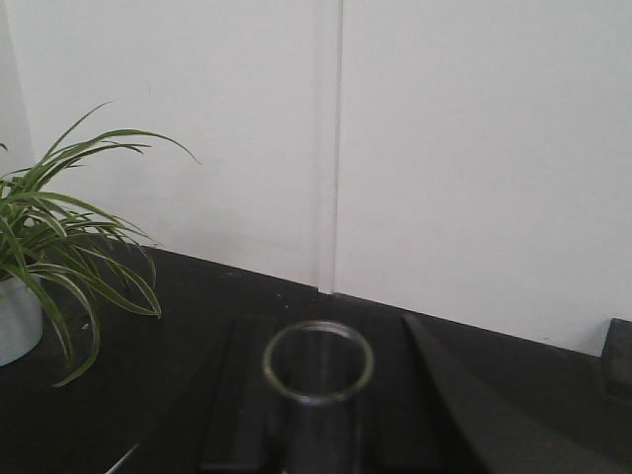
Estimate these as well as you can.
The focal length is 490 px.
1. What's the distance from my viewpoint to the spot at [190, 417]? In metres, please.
about 0.081 m
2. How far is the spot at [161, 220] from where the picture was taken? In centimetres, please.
about 100.7 cm
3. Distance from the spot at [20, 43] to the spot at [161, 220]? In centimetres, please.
about 46.9 cm
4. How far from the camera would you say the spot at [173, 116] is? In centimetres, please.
about 90.7 cm
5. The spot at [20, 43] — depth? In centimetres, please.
about 101.6 cm
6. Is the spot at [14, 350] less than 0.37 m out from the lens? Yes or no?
no
